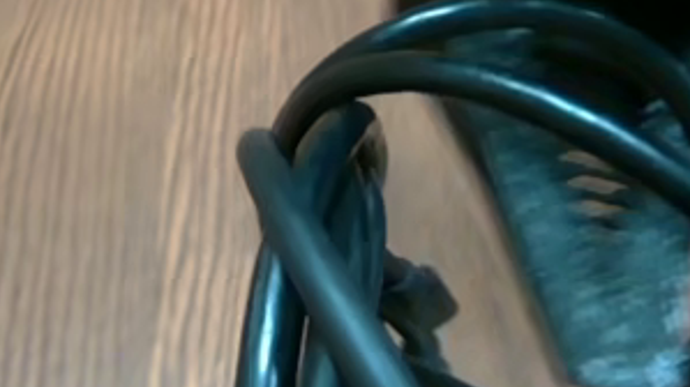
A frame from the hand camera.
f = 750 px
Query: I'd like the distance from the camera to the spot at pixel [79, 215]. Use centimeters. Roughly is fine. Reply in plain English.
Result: The depth of the spot at pixel [79, 215] is 41 cm.
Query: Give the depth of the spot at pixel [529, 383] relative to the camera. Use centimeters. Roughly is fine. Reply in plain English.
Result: The depth of the spot at pixel [529, 383] is 34 cm.
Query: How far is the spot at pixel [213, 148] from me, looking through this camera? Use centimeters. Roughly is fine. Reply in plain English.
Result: In this image, the depth of the spot at pixel [213, 148] is roughly 44 cm.
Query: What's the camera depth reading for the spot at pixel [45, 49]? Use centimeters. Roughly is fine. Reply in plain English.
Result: Measured from the camera, the spot at pixel [45, 49] is 51 cm away.
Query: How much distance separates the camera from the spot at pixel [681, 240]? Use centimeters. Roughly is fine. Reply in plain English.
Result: The camera is separated from the spot at pixel [681, 240] by 12 cm.
